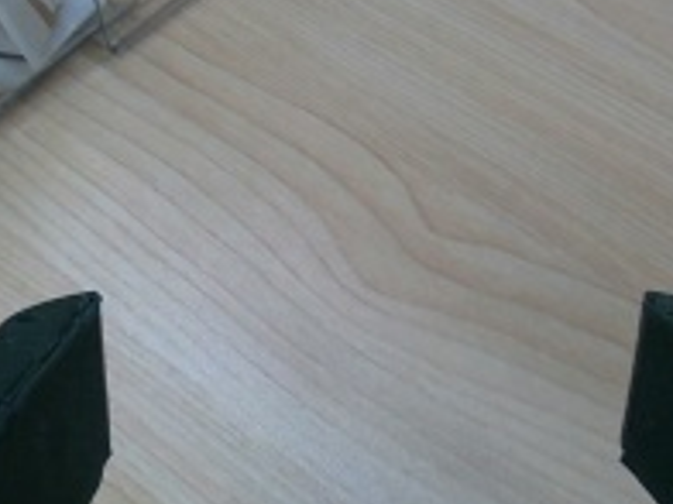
Pixel 242,32 — depth? Give it in centimetres.
Looks like 24.6 centimeters.

What depth does the camera see pixel 310,224 at? Give it in centimetres.
The camera is 20.4 centimeters from pixel 310,224.

Not the pixel distance, the real one: how far is pixel 242,32 from pixel 266,149? Give it in centimetres.
Looks like 5.1 centimeters.

Hey, which is nearer the camera, pixel 118,385 or pixel 266,149?
Looks like pixel 118,385.

camera to pixel 424,337 distance pls
Give it in centimetres.
Pixel 424,337 sits about 18.5 centimeters away.

Tell me if pixel 132,375 is beyond 31 centimeters from the camera.
No.

Distance from camera to pixel 245,495: does it exceed 11 centimeters?
Yes.

